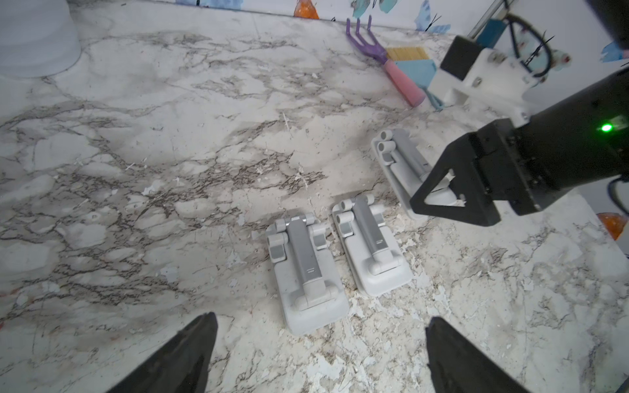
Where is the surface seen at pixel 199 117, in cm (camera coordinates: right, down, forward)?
(-15.6, -10.2, 29.2)

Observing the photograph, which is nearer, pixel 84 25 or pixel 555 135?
pixel 555 135

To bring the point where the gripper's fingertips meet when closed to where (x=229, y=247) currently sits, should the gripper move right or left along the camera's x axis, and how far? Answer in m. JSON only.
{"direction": "left", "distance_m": 0.096}

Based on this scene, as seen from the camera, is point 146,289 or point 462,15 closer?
point 146,289

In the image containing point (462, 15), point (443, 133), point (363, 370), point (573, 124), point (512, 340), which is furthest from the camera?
point (462, 15)

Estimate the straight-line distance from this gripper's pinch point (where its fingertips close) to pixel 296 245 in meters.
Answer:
0.14

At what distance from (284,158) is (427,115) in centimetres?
30.0

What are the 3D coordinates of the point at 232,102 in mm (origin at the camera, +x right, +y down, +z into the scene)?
(-122, -132, 315)

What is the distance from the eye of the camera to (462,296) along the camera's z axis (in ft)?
0.97

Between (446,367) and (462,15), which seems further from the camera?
(462,15)

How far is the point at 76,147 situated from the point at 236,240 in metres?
0.20

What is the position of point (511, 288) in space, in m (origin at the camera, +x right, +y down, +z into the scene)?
(0.285, 0.121, 0.323)

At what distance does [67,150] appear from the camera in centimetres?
23.5

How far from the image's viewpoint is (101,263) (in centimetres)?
20.6

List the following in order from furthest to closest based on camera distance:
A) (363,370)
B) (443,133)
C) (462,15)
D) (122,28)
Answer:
(462,15) → (443,133) → (122,28) → (363,370)

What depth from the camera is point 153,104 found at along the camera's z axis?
0.922ft

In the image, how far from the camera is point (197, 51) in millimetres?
334

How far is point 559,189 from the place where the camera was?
13.2 cm

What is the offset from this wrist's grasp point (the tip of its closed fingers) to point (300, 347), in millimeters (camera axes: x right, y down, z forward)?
(-18, 89, 128)

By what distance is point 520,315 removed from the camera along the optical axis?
0.31 meters

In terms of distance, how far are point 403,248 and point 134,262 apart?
0.31 m

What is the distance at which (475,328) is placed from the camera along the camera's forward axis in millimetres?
282

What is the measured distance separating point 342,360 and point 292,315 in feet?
0.25

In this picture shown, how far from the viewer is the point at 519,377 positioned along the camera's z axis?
0.27 m

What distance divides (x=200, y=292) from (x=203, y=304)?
0.01 m

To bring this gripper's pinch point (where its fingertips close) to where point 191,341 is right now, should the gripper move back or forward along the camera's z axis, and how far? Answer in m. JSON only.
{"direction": "back", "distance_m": 0.020}

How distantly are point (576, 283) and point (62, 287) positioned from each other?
0.68 meters
